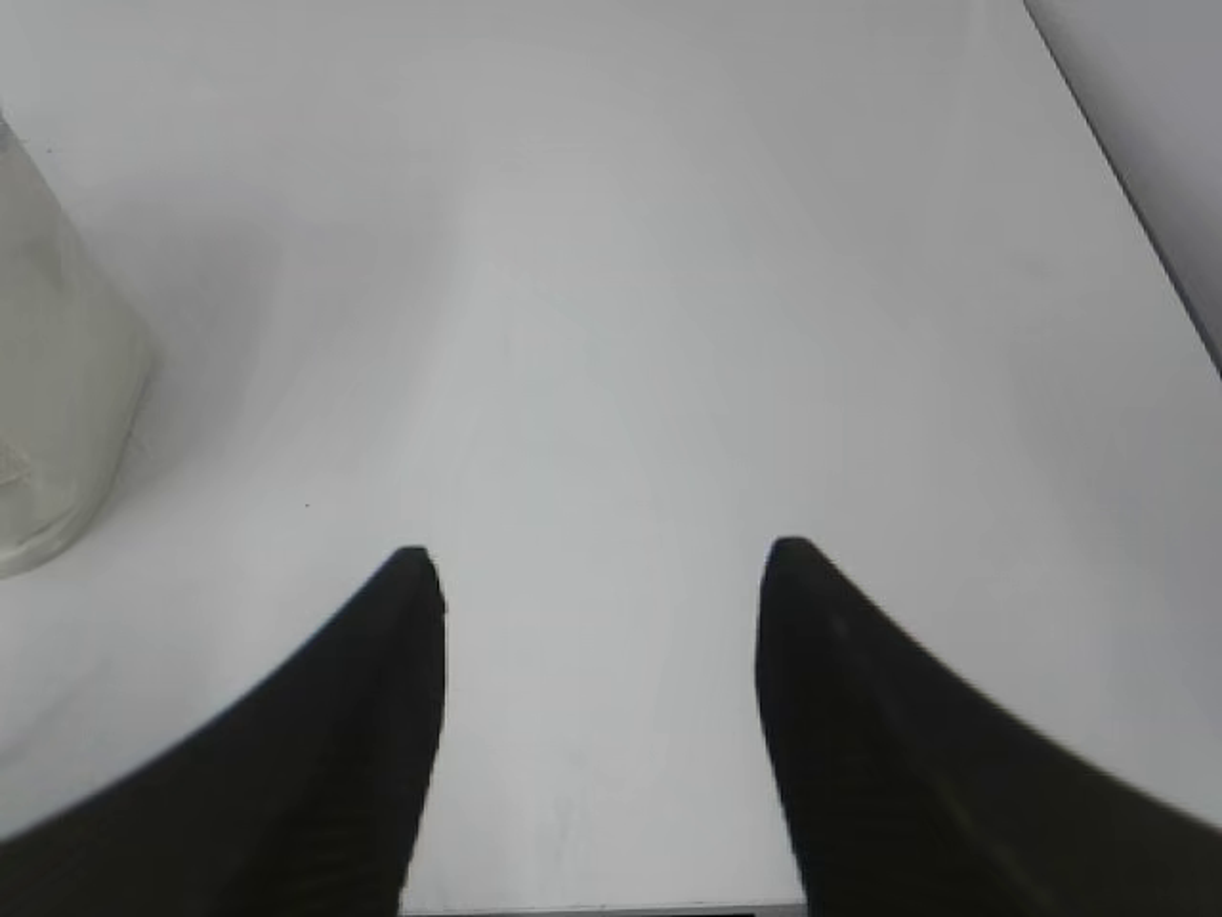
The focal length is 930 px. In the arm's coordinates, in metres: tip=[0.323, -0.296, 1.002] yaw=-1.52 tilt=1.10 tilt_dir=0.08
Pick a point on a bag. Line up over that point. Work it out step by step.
Bag: pixel (56, 413)
Going straight down, the gripper lands: below the picture
Offset right in the picture ≈ -0.212 m
Offset up in the picture ≈ 0.175 m
Picture right, in the arm's axes = (cos(yaw), sin(yaw)) = (cos(-1.52), sin(-1.52)) = (0.051, -0.999)
Picture up, in the arm's axes = (-sin(yaw), cos(yaw)) = (0.999, 0.051)
Move = offset right × picture right + offset up × picture up = -0.212 × (0.051, -0.999) + 0.175 × (0.999, 0.051) = (0.164, 0.221) m
New position = tip + move = (0.323, -0.296) + (0.164, 0.221) = (0.487, -0.075) m
Length of the move = √(0.164² + 0.221²) = 0.275 m
Lined up before the move (within 0.02 m)? 0.275 ≥ 0.02, so no
